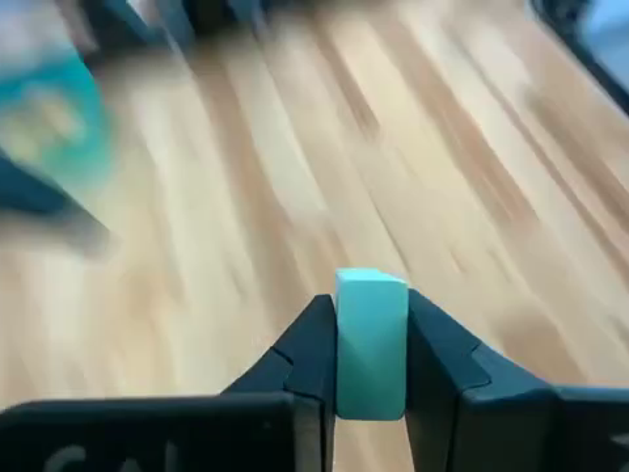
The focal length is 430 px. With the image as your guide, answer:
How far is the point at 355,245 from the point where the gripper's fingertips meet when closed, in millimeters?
291

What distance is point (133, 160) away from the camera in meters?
0.48

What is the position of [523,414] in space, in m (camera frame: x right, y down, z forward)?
(0.022, 0.019, 0.043)

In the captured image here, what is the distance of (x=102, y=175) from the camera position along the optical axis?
0.48 meters

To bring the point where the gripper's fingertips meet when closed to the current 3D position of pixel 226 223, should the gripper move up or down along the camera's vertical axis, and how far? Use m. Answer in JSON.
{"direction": "up", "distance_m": 0.033}

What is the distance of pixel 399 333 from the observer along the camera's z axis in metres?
0.09

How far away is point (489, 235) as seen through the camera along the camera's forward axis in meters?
0.39

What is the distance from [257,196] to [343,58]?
0.703 feet

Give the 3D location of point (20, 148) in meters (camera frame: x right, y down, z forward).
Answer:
(-0.325, -0.096, 0.469)

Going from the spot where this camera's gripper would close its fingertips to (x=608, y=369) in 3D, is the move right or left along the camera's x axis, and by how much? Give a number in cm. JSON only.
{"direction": "right", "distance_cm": 21.6}

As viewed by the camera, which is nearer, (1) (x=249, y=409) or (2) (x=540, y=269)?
(1) (x=249, y=409)

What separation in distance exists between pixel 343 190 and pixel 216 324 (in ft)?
0.58

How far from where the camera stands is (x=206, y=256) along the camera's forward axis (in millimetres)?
415

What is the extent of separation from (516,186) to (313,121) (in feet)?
0.73

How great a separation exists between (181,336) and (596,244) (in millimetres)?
377

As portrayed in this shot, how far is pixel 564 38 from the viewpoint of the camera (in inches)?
19.22

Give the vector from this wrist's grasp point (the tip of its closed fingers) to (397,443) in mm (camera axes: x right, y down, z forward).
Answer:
(52, 137, 208)

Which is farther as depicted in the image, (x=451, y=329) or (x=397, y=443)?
(x=397, y=443)

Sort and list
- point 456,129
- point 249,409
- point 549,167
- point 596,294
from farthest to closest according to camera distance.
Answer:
1. point 456,129
2. point 549,167
3. point 596,294
4. point 249,409

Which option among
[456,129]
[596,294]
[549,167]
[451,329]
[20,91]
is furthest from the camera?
[20,91]

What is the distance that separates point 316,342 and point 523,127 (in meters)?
0.44

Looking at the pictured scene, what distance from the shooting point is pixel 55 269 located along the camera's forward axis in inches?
16.95

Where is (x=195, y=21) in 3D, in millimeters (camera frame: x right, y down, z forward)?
(-153, -275, 547)

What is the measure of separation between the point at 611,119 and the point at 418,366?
47.2cm

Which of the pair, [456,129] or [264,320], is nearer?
[264,320]

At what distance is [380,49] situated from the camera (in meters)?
0.52

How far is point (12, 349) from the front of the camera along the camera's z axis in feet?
1.29
